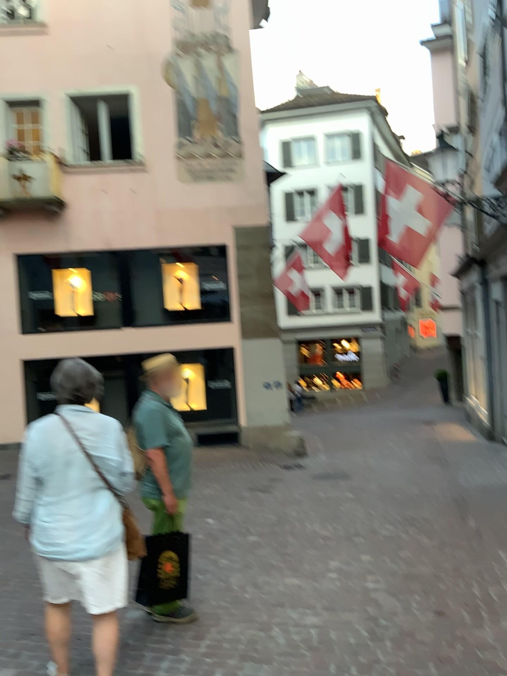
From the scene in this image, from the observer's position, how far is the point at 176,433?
376cm

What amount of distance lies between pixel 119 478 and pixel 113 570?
0.43 metres

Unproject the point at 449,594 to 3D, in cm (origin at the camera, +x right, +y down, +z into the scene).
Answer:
(143, 192, 411)

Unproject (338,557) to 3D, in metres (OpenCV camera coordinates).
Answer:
(0.75, 1.98, 4.92)

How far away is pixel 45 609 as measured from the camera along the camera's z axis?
9.22 ft

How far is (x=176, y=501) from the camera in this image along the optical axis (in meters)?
3.70

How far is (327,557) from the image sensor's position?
16.1 feet

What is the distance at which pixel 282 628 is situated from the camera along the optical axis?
3.58 m

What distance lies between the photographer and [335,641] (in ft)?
11.1

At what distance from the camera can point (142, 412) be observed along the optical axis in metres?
3.75

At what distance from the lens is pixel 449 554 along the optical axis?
489cm

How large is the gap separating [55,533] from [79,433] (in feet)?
1.52

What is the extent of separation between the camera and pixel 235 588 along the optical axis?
428 cm

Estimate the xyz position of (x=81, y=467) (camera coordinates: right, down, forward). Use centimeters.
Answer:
(-78, 63, 259)
